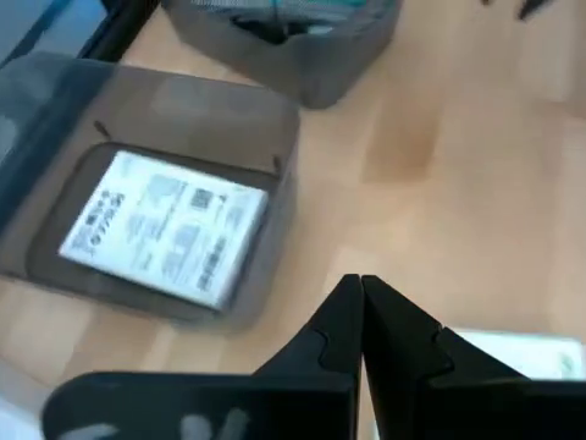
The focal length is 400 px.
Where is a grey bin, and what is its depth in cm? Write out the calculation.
Position in the image: (65, 110)
Edges: (89, 297), (125, 67)
Size in the image = √((125 − 89)² + (297 − 67)²) = 233 px
True size ≈ 15.2 cm
Depth = focal length × true size / size in the image = 400 × 15.2 / 233 = 26.1 cm
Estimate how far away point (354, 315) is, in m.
0.08
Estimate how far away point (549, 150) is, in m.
0.30
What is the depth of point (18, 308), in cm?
26.3
